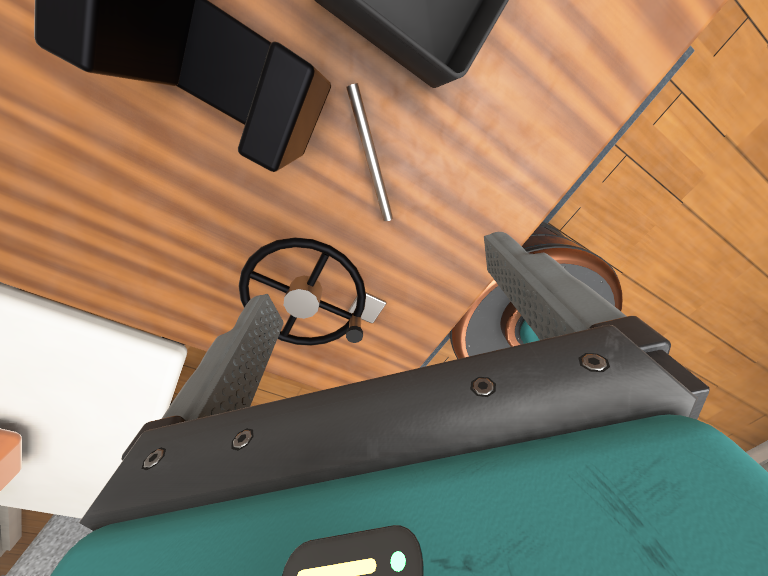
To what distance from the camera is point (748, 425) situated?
2162 millimetres

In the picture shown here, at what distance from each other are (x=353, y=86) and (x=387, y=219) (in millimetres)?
175

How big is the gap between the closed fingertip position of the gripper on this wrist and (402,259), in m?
0.362

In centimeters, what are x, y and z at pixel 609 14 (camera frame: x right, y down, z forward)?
(27.4, -33.2, 36.1)

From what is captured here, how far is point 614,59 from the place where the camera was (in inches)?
15.10

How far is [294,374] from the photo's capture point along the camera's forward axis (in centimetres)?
63.1

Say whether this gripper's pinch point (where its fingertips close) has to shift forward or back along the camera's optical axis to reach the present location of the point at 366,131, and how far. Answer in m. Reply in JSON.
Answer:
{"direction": "forward", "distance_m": 0.244}

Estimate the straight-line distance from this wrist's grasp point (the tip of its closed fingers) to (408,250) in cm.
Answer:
35.7

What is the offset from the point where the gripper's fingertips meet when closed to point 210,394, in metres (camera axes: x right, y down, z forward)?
(-0.053, 0.038, -0.055)

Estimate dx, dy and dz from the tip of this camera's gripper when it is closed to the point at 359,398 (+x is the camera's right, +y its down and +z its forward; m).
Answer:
(-0.002, 0.027, -0.090)

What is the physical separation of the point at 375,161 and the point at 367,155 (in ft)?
0.044

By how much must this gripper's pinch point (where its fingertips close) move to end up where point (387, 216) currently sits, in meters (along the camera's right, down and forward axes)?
(0.009, -0.106, 0.302)

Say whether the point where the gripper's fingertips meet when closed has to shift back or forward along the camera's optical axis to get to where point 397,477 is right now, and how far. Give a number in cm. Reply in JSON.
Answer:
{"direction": "back", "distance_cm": 10.5}

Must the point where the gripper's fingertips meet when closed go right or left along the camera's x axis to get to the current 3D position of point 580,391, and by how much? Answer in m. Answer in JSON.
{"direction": "right", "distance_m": 0.037}

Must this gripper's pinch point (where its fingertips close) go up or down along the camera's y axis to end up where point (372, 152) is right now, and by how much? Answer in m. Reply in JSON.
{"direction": "up", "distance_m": 0.184}

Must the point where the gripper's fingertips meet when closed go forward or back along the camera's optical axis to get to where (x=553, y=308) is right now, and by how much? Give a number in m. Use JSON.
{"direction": "back", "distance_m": 0.064}

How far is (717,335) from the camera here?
1.696m

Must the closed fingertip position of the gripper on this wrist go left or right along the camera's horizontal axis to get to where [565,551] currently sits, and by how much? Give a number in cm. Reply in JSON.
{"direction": "right", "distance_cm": 2.5}

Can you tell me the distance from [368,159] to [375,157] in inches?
0.40

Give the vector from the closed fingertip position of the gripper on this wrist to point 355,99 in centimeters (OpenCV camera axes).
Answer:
(-3.3, -23.6, 22.5)
